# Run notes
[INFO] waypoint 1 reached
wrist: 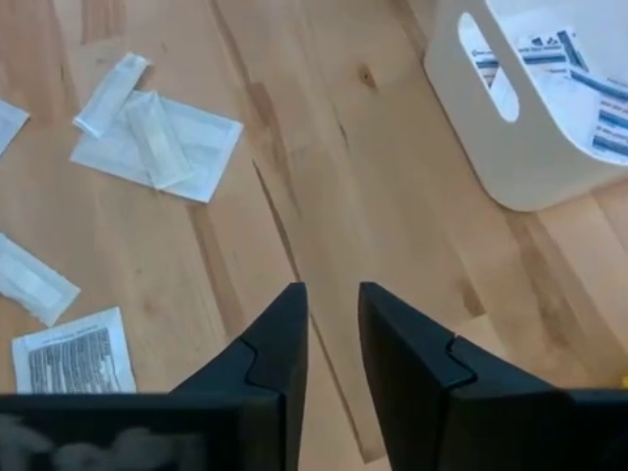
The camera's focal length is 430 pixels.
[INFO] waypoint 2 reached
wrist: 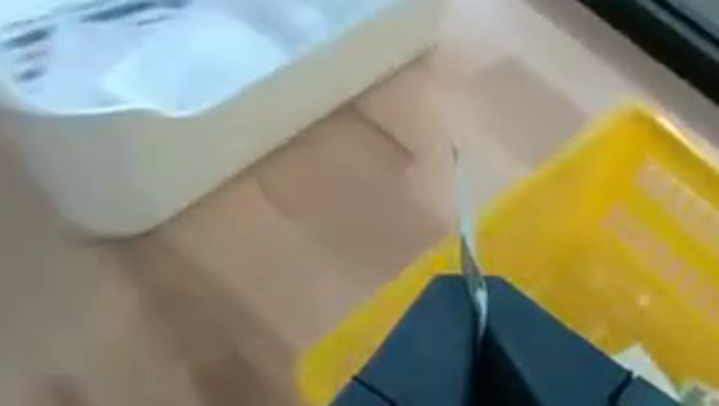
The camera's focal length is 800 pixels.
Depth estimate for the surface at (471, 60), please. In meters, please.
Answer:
0.344 m
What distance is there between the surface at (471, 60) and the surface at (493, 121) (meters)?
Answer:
0.034 m
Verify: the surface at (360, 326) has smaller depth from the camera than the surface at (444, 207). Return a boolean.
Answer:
True
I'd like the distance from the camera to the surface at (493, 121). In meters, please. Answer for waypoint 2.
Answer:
0.327 m
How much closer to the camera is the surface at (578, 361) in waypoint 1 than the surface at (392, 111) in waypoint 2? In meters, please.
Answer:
0.104 m
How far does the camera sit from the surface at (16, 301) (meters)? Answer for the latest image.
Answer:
0.263 m
